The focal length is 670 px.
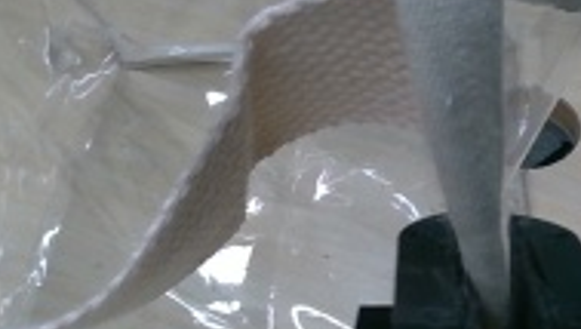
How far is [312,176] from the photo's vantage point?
29.1cm

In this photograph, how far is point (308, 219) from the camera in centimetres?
27.6

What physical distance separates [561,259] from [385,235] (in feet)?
0.593

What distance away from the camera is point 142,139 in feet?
1.068

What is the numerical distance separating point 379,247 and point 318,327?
41 mm

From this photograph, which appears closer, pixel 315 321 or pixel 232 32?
pixel 315 321

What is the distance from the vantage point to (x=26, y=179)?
32.2cm

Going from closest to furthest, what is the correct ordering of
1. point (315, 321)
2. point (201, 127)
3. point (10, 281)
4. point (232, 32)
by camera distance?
point (315, 321) < point (10, 281) < point (201, 127) < point (232, 32)

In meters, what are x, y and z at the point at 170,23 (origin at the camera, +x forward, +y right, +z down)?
(0.381, -0.061, -0.074)

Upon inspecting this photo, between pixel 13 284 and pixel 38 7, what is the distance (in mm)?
185

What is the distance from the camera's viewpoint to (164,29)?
1.240 ft

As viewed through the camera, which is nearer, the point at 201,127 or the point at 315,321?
the point at 315,321

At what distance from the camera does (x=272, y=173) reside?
0.296 metres

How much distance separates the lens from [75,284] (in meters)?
0.278

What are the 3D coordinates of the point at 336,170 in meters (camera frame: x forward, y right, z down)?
(0.290, 0.021, 0.003)

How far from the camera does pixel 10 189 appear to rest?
32.0 cm

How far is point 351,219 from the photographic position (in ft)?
0.891

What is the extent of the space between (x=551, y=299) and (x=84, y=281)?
233 millimetres

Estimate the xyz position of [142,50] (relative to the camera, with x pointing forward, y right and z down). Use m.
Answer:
(0.369, -0.072, -0.057)

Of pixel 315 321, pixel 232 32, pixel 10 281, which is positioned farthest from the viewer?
pixel 232 32

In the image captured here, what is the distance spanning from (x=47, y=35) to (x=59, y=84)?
4.3cm

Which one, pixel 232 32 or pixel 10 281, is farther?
pixel 232 32

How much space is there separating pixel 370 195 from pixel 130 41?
6.60 inches
